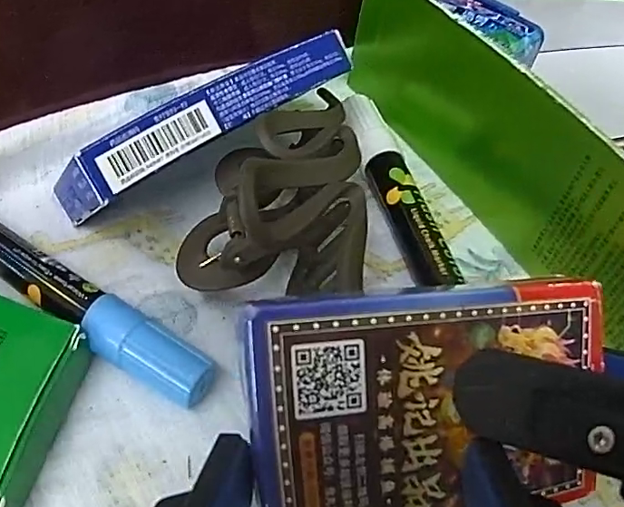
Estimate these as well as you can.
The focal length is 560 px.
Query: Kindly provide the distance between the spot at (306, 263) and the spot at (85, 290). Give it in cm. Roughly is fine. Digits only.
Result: 7
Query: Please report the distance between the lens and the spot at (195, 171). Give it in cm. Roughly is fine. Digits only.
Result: 21
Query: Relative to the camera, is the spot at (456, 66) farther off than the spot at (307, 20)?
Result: no
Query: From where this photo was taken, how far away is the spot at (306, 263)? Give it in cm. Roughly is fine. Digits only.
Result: 17
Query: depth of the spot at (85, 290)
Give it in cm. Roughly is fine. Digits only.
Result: 16
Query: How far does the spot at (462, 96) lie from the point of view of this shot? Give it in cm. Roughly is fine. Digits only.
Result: 20
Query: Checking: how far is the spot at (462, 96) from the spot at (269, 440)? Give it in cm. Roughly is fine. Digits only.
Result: 15
